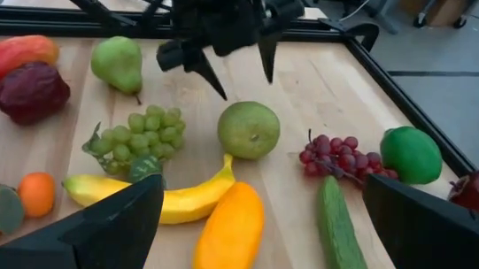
Q: If a scanner read the photo column by column starting from the left, which would it reach first: the dark red fruit @ x=351, y=142 or the green round fruit @ x=248, y=121? Answer in JSON.
A: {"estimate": "the green round fruit"}
Q: Moving the green round fruit @ x=248, y=121 only sideways to close the gap with the dark red fruit @ x=351, y=142, does it go left or right? Answer in JSON.
A: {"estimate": "right"}
Q: If this image were displayed mirrored, would the pear show up on the left or right half? Answer in JSON.
A: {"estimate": "right"}
